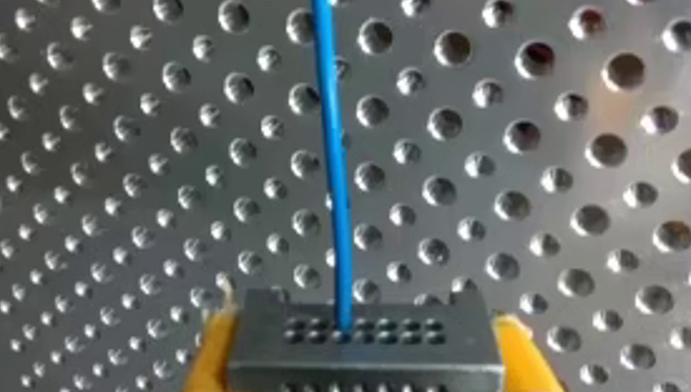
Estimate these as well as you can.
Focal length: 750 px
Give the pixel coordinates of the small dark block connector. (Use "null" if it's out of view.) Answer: [365, 360]
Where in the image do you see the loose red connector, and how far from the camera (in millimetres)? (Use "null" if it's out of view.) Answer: null
